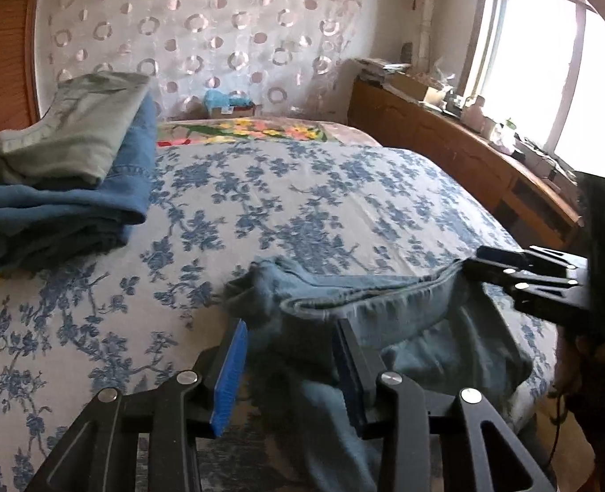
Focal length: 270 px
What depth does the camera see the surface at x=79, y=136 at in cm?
Depth: 14.3 centimeters.

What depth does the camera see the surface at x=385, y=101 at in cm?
Depth: 169.4 centimeters.

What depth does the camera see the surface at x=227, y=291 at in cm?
Depth: 19.0 centimeters.

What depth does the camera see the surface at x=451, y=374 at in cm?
Depth: 15.8 centimeters.

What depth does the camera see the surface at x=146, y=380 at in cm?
Depth: 12.8 centimeters.

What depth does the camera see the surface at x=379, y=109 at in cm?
Depth: 177.3 centimeters.

